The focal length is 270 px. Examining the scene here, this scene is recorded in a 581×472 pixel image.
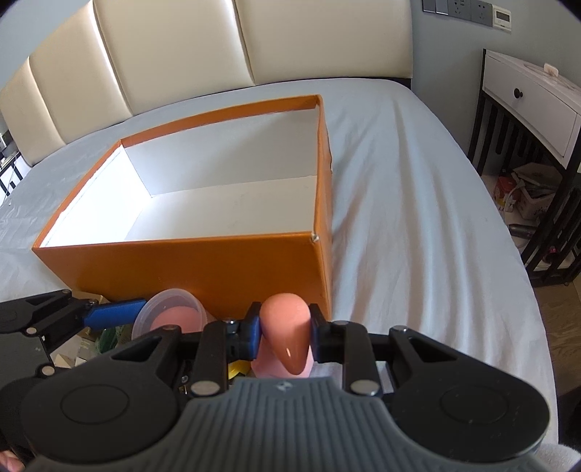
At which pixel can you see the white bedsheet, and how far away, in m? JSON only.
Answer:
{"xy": [418, 225], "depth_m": 0.267}

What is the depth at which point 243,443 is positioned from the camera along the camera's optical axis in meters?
0.040

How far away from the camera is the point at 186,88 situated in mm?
708

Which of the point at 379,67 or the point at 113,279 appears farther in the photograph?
the point at 379,67

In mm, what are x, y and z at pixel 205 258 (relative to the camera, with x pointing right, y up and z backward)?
(-47, -8, -150)

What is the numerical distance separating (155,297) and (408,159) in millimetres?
354

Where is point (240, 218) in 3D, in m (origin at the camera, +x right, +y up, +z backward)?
(-0.058, 0.032, -0.324)

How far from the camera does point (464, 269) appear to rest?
0.224 meters

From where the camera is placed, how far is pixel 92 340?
0.202 meters

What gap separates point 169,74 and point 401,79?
27.40 inches

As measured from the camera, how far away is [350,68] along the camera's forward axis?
62.0 cm

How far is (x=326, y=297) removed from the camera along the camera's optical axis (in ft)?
0.570

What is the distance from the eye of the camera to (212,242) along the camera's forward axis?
0.455 feet

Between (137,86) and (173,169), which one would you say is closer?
(173,169)

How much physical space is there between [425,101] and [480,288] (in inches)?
29.59

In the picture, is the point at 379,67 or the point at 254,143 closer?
the point at 254,143

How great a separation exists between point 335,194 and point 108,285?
26.5 centimetres

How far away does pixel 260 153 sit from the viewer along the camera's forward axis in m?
0.328
